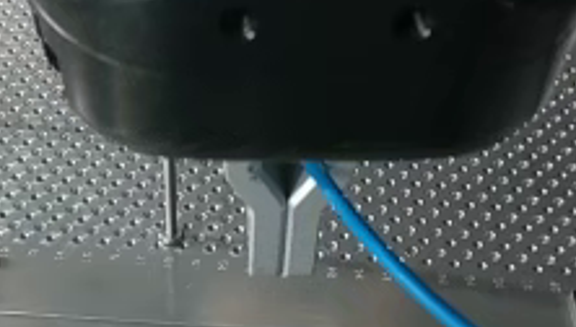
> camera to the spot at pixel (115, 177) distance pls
24.5 inches.
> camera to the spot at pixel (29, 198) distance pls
23.6 inches.
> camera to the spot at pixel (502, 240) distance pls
24.0 inches.
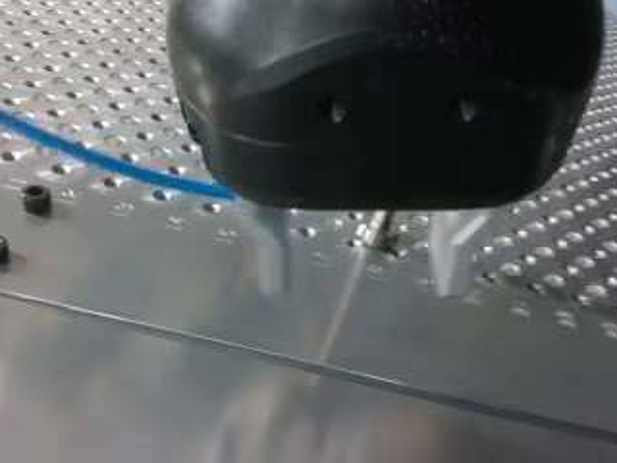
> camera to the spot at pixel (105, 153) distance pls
9.9 inches.
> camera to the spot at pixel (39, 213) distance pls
8.4 inches.
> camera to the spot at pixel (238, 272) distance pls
8.4 inches.
